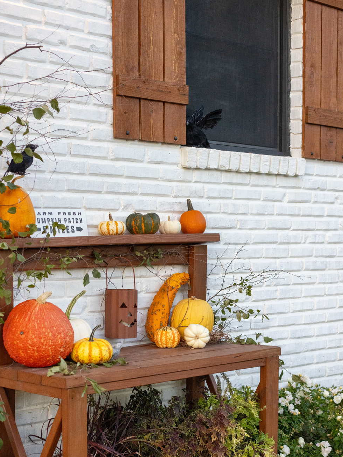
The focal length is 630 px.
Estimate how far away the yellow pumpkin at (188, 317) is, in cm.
311.5
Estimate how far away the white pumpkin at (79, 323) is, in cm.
267.2
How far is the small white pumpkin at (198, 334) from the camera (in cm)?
297.1
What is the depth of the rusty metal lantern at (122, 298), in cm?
292.2
